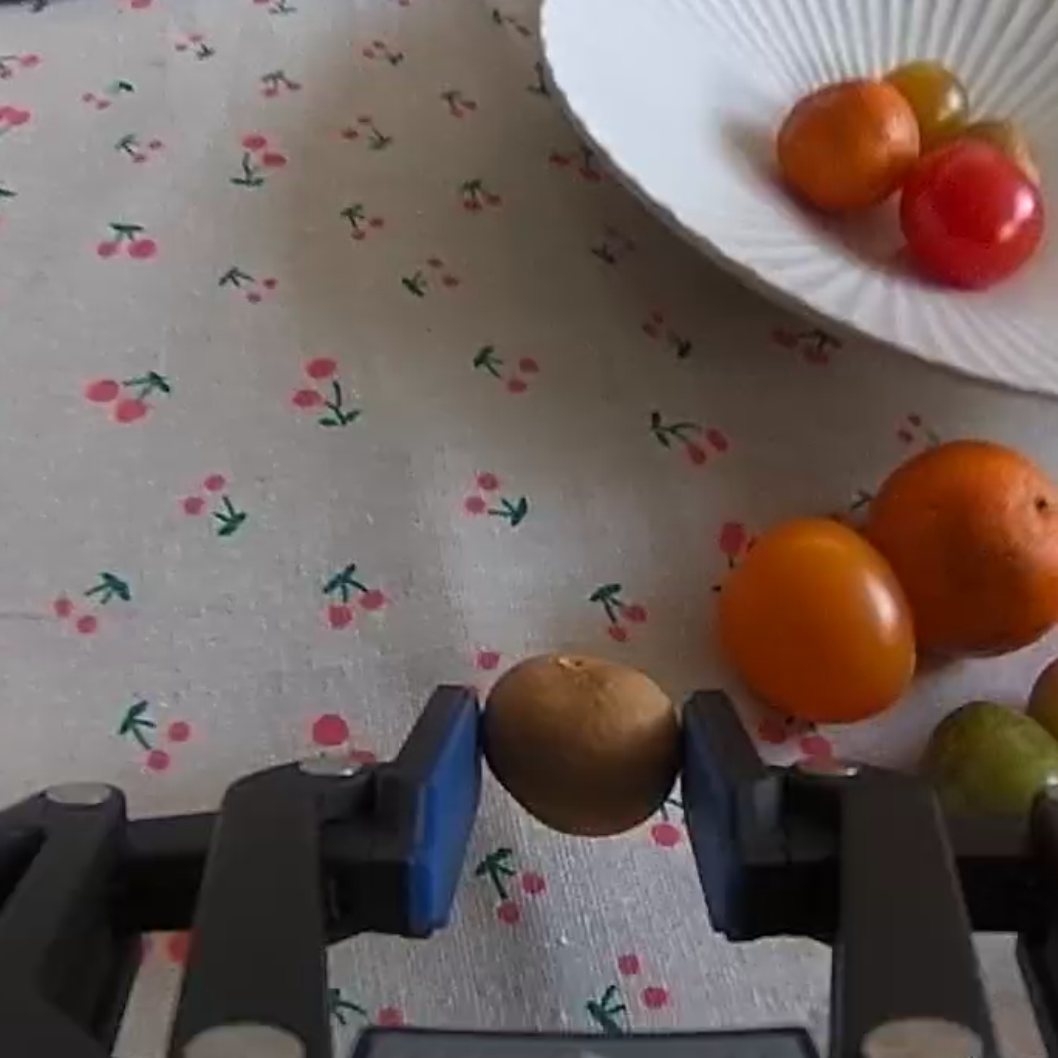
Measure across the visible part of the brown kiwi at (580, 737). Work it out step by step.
Real size ≈ 2.3 cm
Edges: (575, 836), (585, 656)
Size in pixels = √((585 - 575)² + (836 - 656)²) = 180 px
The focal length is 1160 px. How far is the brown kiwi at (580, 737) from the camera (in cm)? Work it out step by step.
Depth = focal length · real size / size in pixels = 1160 · 2.3 / 180 = 14.8 cm
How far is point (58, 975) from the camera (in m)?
0.069
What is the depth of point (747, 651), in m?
0.196
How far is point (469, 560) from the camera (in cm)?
21.4
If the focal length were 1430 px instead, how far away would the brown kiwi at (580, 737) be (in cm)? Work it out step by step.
Depth = focal length · real size / size in pixels = 1430 · 2.3 / 180 = 18.3 cm
